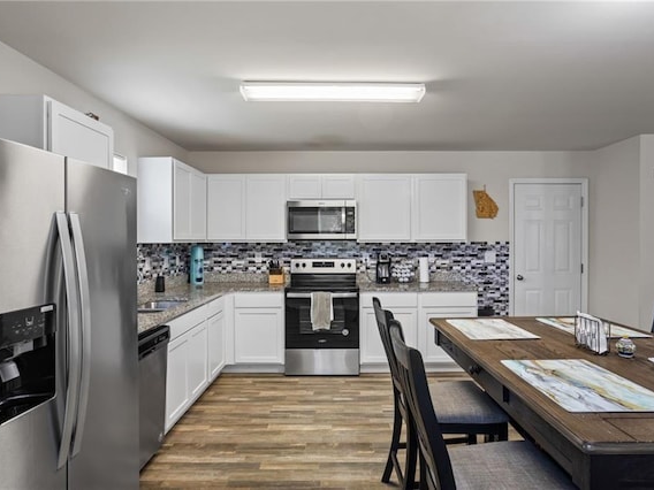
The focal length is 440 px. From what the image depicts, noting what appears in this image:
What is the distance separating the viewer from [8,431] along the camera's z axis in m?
1.35

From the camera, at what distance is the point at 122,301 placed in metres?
1.98

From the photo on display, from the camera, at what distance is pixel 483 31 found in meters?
2.15

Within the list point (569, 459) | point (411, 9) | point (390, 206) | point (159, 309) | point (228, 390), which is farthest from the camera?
point (390, 206)

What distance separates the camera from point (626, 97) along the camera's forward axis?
317cm

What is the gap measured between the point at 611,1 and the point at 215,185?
12.5 feet

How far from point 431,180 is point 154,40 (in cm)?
320

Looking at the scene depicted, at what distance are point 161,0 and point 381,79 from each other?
140 centimetres

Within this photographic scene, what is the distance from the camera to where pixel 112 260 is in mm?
1883

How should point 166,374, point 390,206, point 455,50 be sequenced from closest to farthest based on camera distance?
point 455,50 → point 166,374 → point 390,206

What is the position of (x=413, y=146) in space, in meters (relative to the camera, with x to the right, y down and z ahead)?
(0.97, -1.09, 4.86)

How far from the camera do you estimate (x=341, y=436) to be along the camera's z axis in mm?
3032

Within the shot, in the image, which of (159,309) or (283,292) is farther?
(283,292)

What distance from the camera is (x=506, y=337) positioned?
2.22m

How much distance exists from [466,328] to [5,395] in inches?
81.9

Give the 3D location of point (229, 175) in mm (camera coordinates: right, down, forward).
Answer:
(-1055, -757, 4780)

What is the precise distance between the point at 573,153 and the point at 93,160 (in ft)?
16.6

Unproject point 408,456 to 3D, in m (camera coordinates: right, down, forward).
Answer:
(0.37, 0.97, 2.00)

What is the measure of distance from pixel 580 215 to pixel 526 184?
74 cm

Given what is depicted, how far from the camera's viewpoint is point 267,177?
4.76 metres

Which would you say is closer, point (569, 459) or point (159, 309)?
point (569, 459)

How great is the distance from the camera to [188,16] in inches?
79.6

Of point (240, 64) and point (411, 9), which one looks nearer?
point (411, 9)
